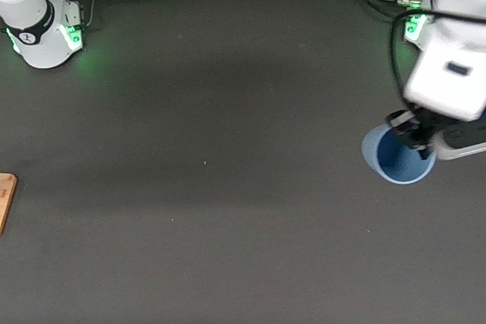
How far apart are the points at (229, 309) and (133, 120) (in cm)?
52.9
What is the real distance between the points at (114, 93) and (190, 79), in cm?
19.8
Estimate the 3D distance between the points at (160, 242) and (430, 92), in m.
0.77
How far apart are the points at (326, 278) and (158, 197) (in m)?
0.43
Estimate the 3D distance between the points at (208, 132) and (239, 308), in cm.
43.4
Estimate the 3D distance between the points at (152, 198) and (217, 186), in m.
0.15
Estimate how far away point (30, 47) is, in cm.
119.5
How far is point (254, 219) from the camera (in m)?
1.10
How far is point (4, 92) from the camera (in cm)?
124.7
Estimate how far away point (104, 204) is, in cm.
112.4
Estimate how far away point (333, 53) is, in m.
1.24
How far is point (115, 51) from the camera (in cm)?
127.9
